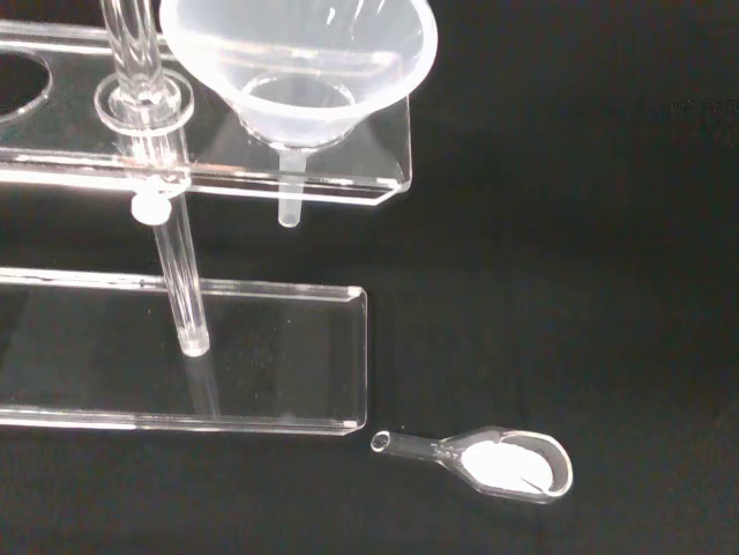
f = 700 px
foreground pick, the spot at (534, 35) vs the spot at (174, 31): spot at (174, 31)
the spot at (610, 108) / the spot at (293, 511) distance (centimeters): 42.0
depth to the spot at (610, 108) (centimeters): 59.1
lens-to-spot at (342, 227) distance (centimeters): 48.2
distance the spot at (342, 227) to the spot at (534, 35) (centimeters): 29.6
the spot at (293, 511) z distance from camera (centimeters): 36.3
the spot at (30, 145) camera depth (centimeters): 24.6
